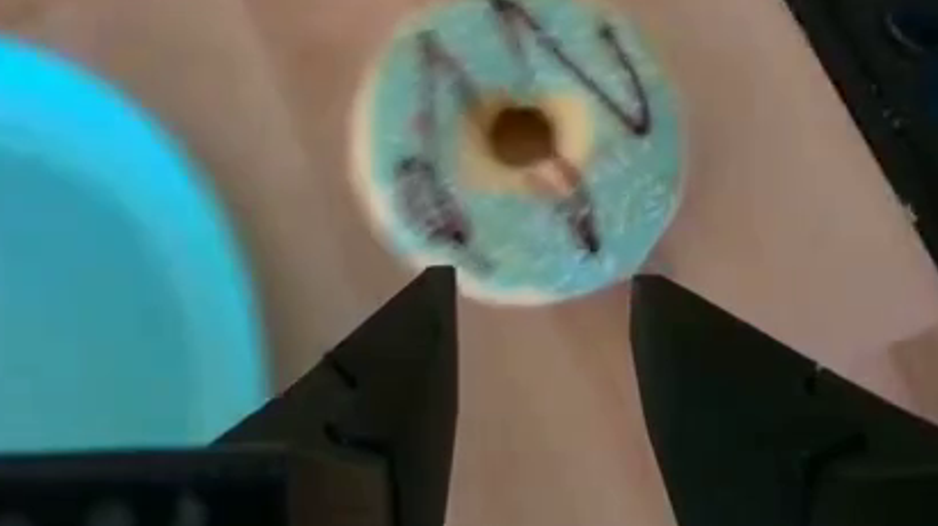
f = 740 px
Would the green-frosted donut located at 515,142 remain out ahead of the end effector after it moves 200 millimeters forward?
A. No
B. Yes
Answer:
A
